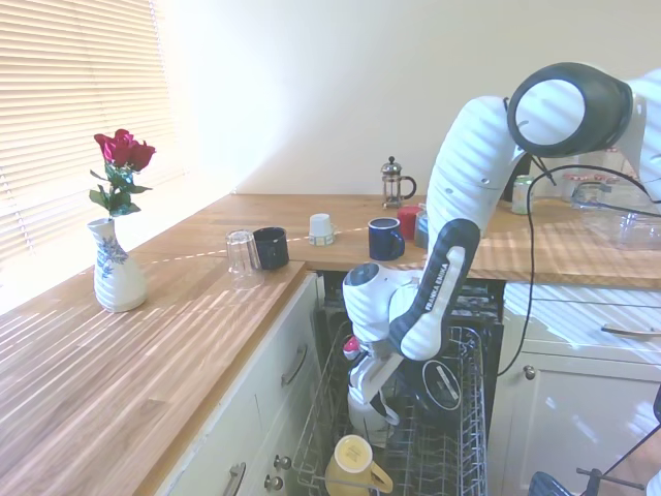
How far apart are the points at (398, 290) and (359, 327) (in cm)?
10.4
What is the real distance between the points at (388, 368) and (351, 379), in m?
0.101
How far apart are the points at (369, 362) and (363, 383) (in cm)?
4.2
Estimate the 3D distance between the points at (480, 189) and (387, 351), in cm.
37.1
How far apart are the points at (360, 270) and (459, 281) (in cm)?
20.2
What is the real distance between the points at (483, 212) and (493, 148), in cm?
9.5
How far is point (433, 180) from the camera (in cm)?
60.9
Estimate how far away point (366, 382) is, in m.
0.786
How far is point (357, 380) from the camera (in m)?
0.779
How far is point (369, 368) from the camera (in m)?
0.787
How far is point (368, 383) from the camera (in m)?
0.793
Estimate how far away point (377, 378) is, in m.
0.814
